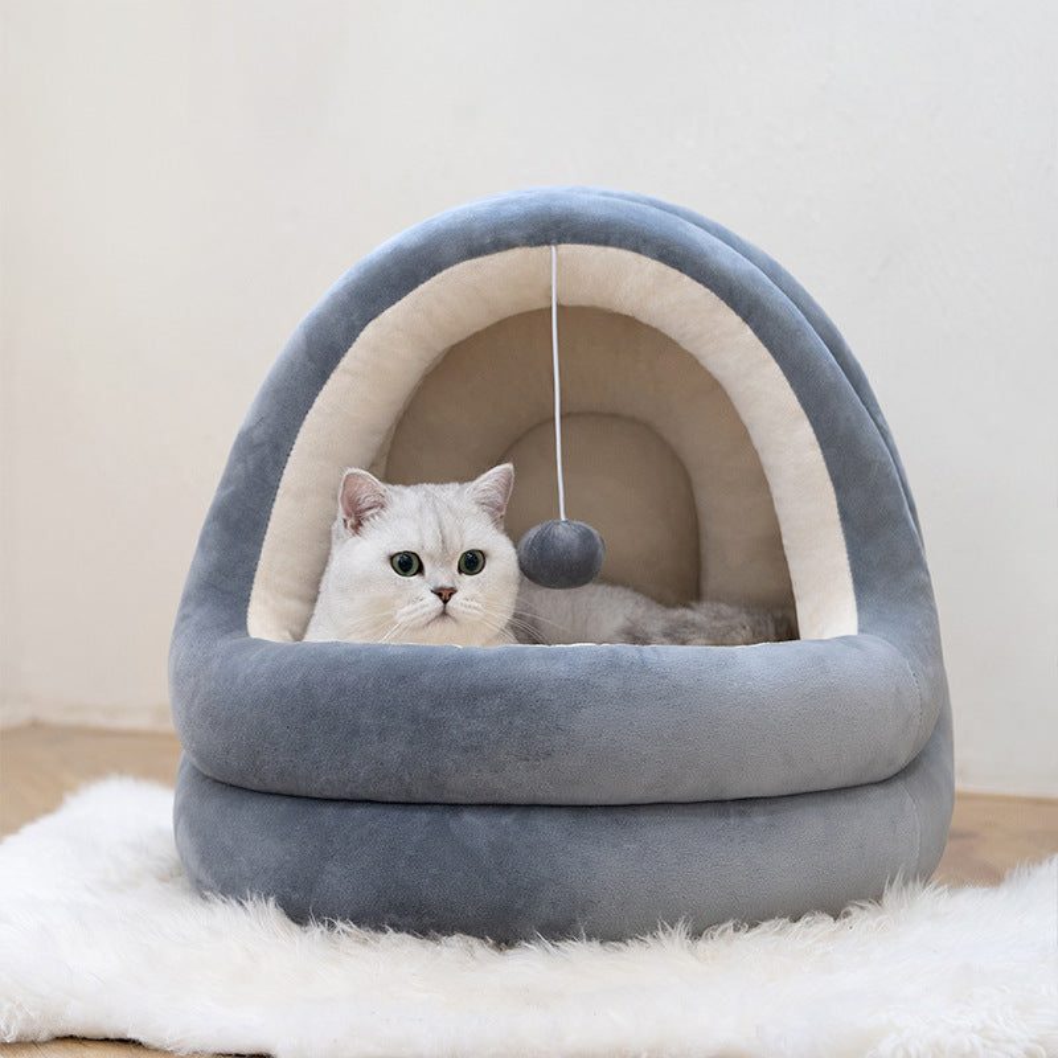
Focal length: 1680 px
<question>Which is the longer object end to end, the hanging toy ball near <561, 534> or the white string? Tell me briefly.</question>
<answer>In real life, the hanging toy ball.</answer>
